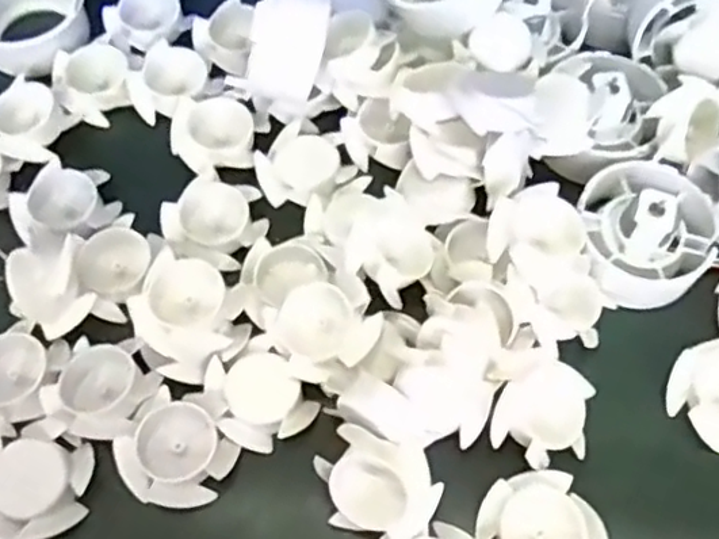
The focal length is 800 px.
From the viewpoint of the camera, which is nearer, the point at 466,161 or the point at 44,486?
the point at 44,486

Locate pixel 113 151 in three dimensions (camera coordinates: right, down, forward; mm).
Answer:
(-106, -51, 348)

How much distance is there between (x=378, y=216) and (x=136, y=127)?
0.12 meters

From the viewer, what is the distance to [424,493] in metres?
0.27

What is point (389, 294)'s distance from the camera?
0.985ft

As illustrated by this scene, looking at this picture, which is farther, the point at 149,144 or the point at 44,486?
the point at 149,144

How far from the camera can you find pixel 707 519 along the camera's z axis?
285 millimetres

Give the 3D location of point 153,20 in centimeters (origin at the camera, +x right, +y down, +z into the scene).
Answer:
(-9.6, -11.6, 37.6)

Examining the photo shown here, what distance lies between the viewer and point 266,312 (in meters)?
0.30

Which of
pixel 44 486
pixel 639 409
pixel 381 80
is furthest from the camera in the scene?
pixel 381 80

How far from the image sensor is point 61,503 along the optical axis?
271 mm

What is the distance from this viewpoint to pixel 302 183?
330 millimetres

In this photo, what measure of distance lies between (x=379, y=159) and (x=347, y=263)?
0.06 m

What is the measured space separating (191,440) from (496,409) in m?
0.11

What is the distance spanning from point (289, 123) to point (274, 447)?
139 millimetres

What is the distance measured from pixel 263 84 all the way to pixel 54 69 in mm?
102

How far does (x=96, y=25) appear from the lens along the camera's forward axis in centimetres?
37.2

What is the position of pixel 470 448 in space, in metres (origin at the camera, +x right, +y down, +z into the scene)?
(0.039, 0.063, 0.284)

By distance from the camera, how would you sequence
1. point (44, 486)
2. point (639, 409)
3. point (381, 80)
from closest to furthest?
1. point (44, 486)
2. point (639, 409)
3. point (381, 80)

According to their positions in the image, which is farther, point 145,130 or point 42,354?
point 145,130

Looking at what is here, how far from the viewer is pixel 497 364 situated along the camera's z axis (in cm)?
28.6

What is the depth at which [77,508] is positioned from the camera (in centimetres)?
27.6

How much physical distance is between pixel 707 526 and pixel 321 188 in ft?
0.63
